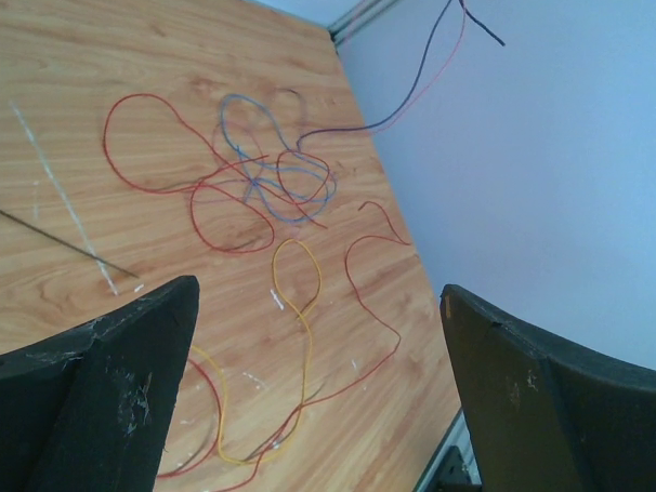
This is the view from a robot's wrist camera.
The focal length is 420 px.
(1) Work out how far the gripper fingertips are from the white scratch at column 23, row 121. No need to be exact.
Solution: 303 millimetres.
